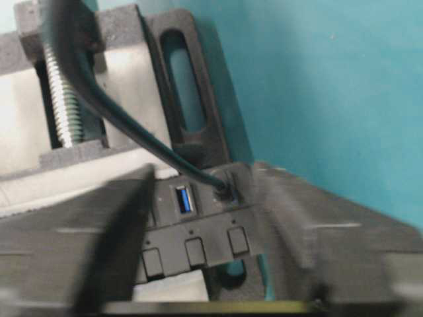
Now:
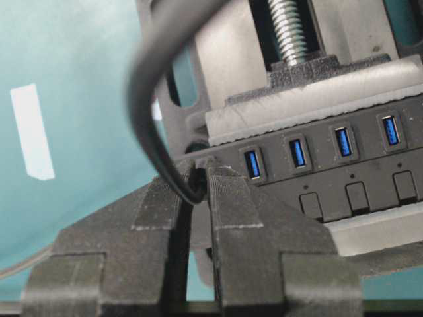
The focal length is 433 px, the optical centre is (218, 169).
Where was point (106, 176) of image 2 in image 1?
out of view
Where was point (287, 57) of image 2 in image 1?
[62, 139]
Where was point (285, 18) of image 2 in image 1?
[64, 104]
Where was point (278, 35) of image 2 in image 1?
[56, 118]
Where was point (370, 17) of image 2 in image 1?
[148, 106]
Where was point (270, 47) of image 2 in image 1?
hidden
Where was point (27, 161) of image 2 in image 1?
out of view
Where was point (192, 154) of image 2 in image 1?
out of view
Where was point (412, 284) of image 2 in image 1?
out of view
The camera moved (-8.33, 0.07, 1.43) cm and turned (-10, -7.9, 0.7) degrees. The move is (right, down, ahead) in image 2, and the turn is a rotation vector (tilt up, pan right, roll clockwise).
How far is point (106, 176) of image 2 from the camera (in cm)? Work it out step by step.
Same point in image 1: out of view, so can't triangulate
Depth by eye ~ 26.8 cm
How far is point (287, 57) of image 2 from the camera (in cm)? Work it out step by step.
Same point in image 1: (62, 139)
Lens distortion: small
With the camera's turn undone = (62, 139) rotated by (10, 7.9, -0.7) degrees = (123, 66)
Shift in x = 123 - 287 = -164 px
Pixels from centre = 123 - 218 = -95 px
Depth = (focal length * move right - pixels from centre * move ahead) / shift = (433 * (-8.33) - (-95) * 1.43) / (-164) = (-3606.89 - (-135.85)) / (-164) = -3471.04 / (-164) = 21.2 cm
